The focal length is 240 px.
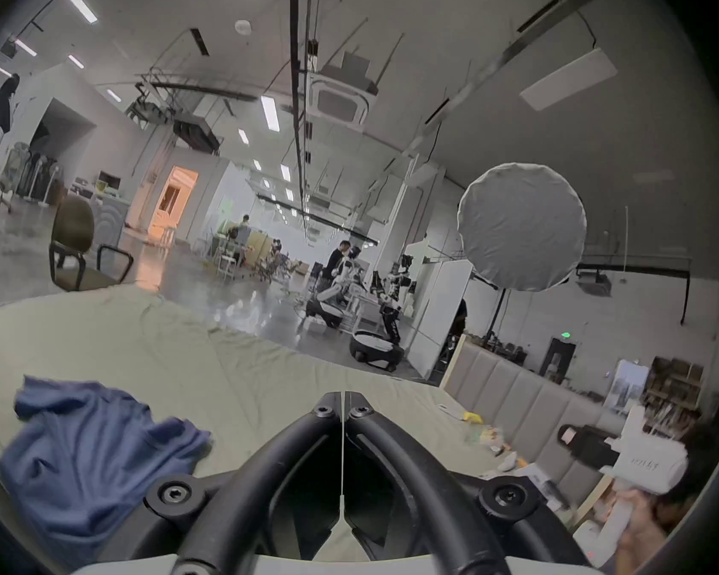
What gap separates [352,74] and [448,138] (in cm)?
268.1

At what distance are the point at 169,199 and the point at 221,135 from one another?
2670 millimetres

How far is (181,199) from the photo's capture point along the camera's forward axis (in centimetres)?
575.6

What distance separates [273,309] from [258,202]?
4626 mm

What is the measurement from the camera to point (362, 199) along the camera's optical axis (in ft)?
28.071

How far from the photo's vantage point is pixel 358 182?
8.361m

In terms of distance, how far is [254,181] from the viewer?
7.101 metres

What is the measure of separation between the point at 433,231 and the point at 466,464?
7.100 metres

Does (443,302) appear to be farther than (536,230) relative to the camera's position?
Yes

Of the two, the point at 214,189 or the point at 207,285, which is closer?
the point at 207,285

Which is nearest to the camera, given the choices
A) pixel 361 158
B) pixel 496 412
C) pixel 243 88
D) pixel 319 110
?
pixel 496 412

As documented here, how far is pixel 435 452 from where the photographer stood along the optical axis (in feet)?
2.420

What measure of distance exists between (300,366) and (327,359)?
1930 mm

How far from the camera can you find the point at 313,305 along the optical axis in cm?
432.0

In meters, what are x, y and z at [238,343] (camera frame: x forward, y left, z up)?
(1.011, 0.560, -0.264)

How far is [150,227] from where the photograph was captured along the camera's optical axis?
535.4 cm

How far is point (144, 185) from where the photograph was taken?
484.6cm

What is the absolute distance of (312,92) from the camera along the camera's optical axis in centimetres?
273.6

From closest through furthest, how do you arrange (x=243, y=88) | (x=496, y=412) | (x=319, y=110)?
(x=496, y=412) < (x=319, y=110) < (x=243, y=88)

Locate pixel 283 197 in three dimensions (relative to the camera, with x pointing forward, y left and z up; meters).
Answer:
(7.495, 2.503, 3.032)

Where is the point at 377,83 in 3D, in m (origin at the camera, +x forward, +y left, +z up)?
(4.138, -0.496, 4.509)

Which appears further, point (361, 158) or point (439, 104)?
point (361, 158)

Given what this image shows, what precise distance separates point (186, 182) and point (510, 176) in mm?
8140
